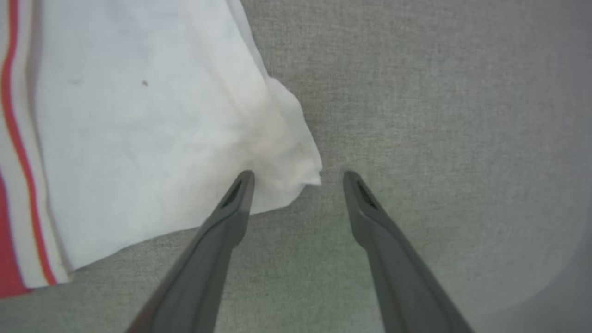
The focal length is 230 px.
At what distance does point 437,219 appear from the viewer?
0.413ft

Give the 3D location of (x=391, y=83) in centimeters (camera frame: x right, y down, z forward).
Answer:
(4.9, -4.1, 11.3)

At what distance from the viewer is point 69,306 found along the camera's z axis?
10.0 cm

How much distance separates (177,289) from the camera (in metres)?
0.056

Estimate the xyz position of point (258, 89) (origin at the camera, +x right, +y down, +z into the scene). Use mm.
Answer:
(-16, -33, 101)

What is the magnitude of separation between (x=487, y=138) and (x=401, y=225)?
72mm

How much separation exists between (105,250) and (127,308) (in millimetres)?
32

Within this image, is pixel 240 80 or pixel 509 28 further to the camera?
pixel 509 28

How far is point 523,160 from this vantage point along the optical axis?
0.133 meters

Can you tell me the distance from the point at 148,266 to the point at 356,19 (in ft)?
0.505

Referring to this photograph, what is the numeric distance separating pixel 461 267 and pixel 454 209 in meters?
0.039

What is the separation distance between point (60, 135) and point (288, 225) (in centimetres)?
10.5

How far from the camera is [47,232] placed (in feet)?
0.303

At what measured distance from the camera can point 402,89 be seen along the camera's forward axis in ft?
0.374

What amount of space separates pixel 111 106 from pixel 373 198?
0.370ft

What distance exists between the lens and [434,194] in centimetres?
12.4

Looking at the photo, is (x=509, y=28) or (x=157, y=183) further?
(x=509, y=28)

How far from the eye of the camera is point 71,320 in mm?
101

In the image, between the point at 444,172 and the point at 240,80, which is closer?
the point at 240,80

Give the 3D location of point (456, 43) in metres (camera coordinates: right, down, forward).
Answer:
(0.087, -0.065, 0.118)

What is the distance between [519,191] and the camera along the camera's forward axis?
13.5 cm
